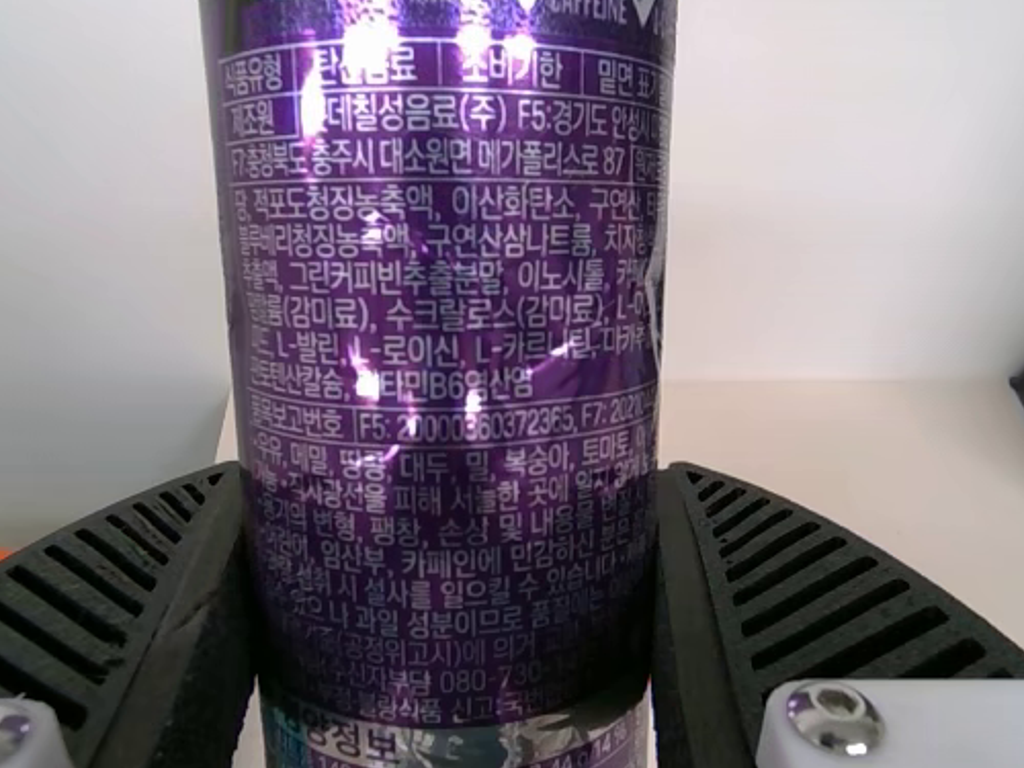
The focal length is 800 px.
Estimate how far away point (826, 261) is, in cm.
42.1
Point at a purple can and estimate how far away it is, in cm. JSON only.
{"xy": [441, 109], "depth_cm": 8.0}
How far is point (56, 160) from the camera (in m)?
0.354
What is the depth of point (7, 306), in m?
0.412
